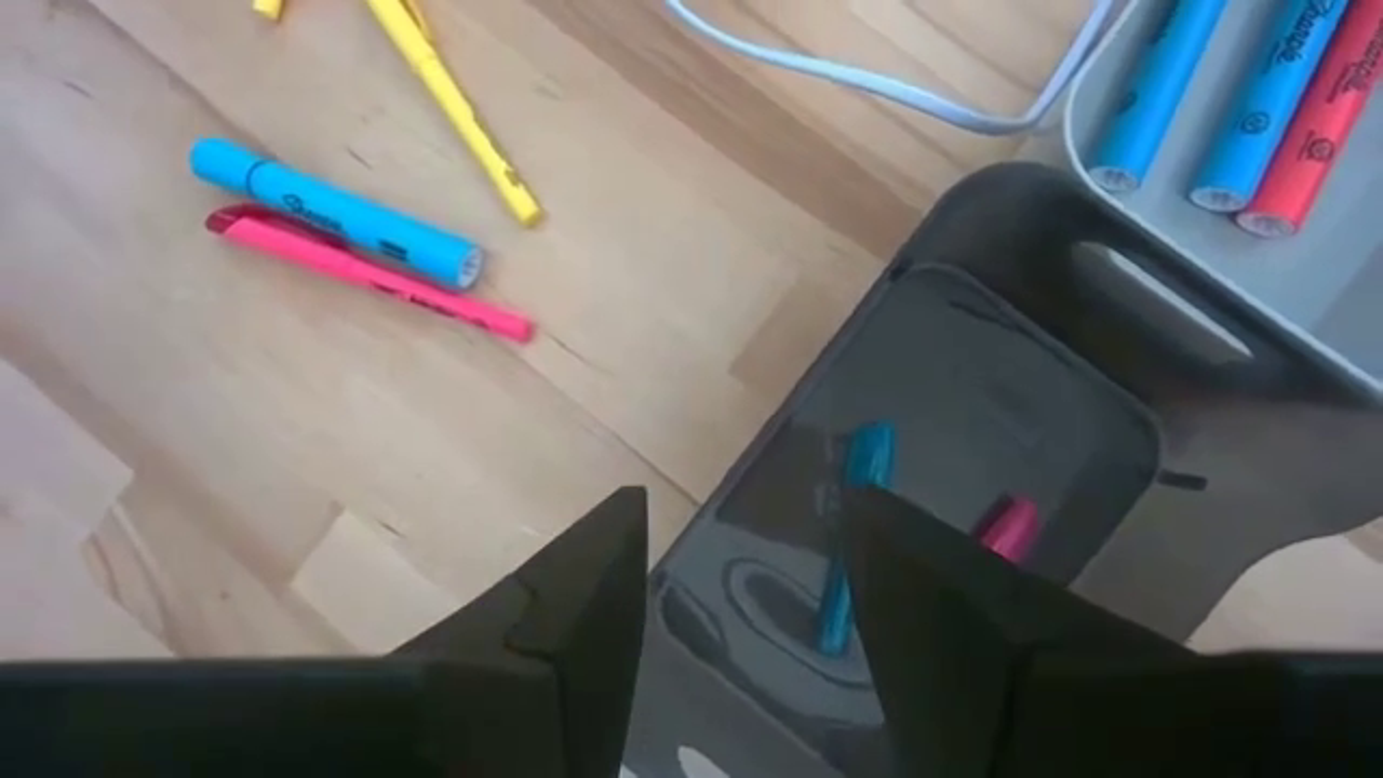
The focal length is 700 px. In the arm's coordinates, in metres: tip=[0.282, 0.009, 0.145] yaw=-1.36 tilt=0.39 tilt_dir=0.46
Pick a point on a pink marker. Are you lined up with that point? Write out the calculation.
Pink marker: pixel (256, 227)
Where the gripper would land: (756, 451)
Offset right in the picture ≈ -0.194 m
Offset up in the picture ≈ 0.087 m
Picture right, in the arm's axes = (cos(yaw), sin(yaw)) = (cos(-1.36), sin(-1.36)) = (0.209, -0.978)
Picture up, in the arm's axes = (-sin(yaw), cos(yaw)) = (0.978, 0.209)
Move = offset right × picture right + offset up × picture up = -0.194 × (0.209, -0.978) + 0.087 × (0.978, 0.209) = (0.045, 0.208) m
Target = tip + move = (0.282, 0.009) + (0.045, 0.208) = (0.327, 0.217) m
Length of the move = √(0.045² + 0.208²) = 0.213 m
Lined up (within 0.02 m)? 0.213 ≥ 0.02, so no
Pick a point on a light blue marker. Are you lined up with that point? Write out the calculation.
Light blue marker: pixel (1163, 72)
Where the gripper would land: (756, 451)
Offset right in the picture ≈ 0.141 m
Offset up in the picture ≈ 0.131 m
Picture right, in the arm's axes = (cos(yaw), sin(yaw)) = (cos(-1.36), sin(-1.36)) = (0.209, -0.978)
Picture up, in the arm's axes = (-sin(yaw), cos(yaw)) = (0.978, 0.209)
Move = offset right × picture right + offset up × picture up = 0.141 × (0.209, -0.978) + 0.131 × (0.978, 0.209) = (0.158, -0.111) m
Target = tip + move = (0.282, 0.009) + (0.158, -0.111) = (0.440, -0.102) m
Length of the move = √(0.158² + (-0.111)²) = 0.193 m
Lined up (within 0.02 m)? 0.193 ≥ 0.02, so no
